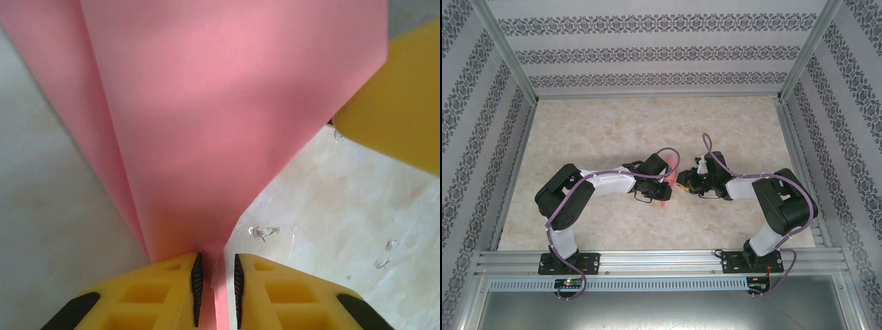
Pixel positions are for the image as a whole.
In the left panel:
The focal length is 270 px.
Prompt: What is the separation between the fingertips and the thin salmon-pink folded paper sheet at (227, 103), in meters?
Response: roughly 0.055 m

